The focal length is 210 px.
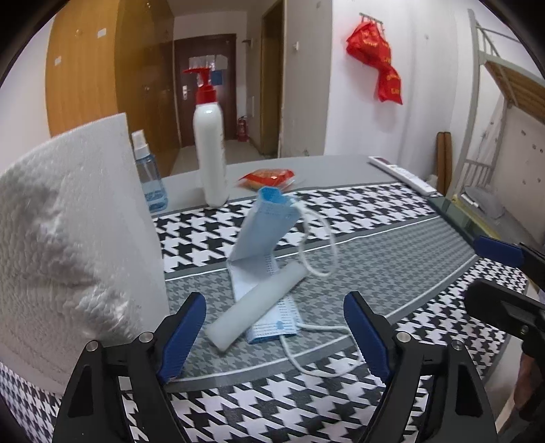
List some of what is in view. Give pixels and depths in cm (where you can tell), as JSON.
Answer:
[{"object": "white pump bottle", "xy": [211, 153], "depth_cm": 24.5}, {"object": "blue spray bottle", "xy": [150, 177], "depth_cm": 26.4}, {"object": "pale cylinder", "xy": [255, 312], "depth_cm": 15.5}, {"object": "big white paper-towel pack", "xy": [68, 232]}, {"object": "light blue face mask", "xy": [262, 239], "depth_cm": 18.1}, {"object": "red packet", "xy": [269, 177], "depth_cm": 32.3}]

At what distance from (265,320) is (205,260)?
0.324ft

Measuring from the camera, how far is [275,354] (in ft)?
0.464

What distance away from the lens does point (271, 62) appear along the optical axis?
1.901 m

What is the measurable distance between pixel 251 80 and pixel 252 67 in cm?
23.7

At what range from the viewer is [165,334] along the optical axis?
0.071 meters

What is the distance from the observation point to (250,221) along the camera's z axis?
161mm

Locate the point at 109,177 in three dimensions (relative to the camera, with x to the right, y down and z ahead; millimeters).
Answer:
(-91, -33, 87)

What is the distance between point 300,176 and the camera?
37.9cm

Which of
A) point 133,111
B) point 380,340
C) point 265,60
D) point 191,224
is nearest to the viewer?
point 380,340

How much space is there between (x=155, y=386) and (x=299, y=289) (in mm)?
157

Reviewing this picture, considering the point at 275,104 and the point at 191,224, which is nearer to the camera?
the point at 191,224

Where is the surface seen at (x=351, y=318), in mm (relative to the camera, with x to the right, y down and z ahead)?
(39, 41, 95)

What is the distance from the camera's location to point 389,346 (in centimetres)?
6.3

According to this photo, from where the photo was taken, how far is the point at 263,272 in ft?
0.673

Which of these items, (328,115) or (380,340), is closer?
(380,340)

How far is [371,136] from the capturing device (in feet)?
4.248

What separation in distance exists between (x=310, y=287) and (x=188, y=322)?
0.130 metres
